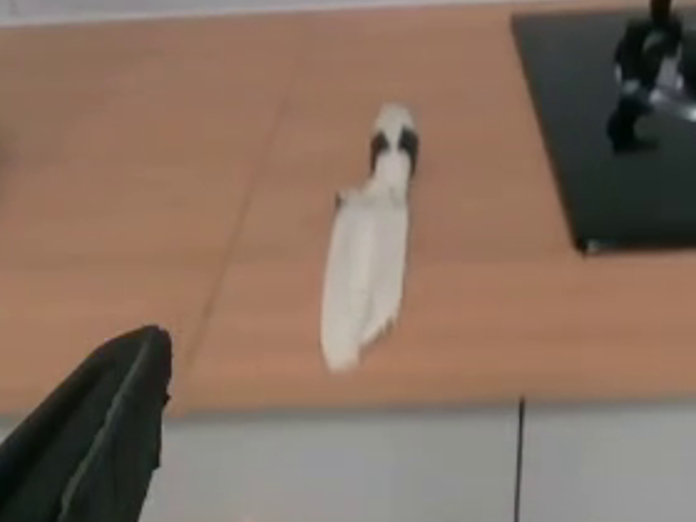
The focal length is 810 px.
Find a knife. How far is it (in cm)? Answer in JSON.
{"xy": [369, 257], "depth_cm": 40.8}
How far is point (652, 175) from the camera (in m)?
0.484
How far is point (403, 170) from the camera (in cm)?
47.0
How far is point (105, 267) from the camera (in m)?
0.449
